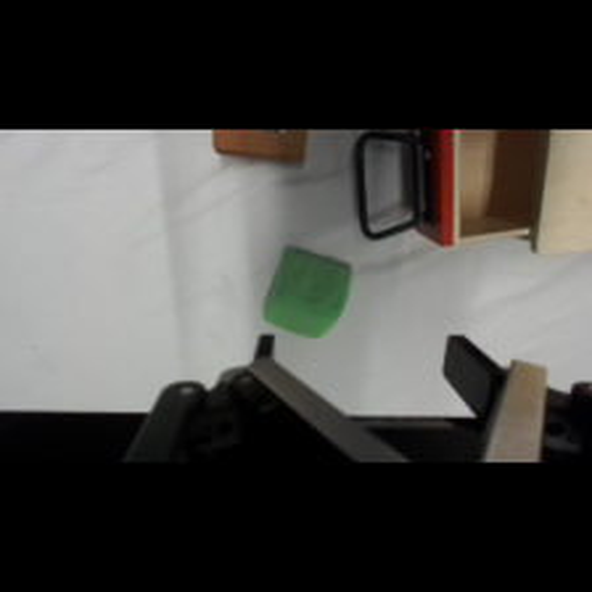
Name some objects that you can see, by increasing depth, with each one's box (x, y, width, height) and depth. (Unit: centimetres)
wooden drawer box: [423, 130, 169, 124], 34.7 cm
green block: [264, 248, 88, 90], 35.9 cm

